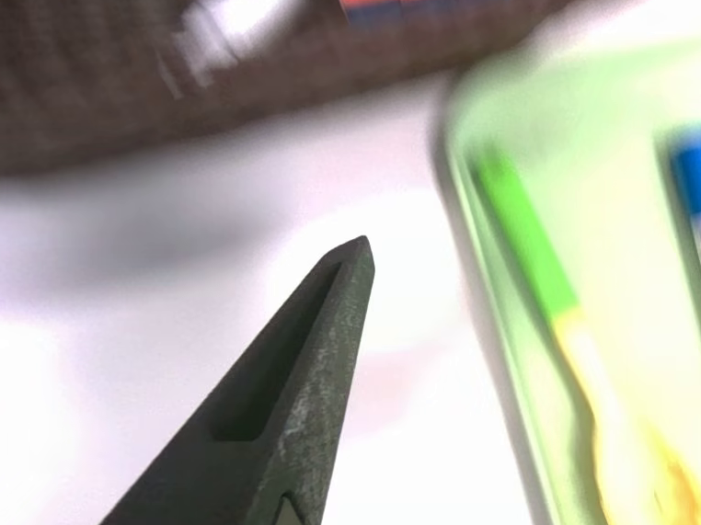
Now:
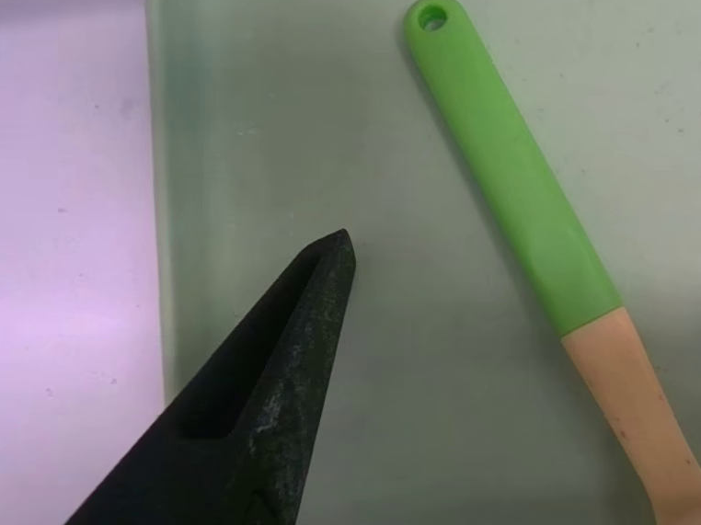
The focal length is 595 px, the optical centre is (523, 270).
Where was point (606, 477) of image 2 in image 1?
out of view
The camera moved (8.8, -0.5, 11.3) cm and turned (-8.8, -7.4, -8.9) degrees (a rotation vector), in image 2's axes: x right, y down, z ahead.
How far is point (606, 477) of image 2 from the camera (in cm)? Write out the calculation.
In image 1: out of view, so can't triangulate
Depth ≈ 11.4 cm
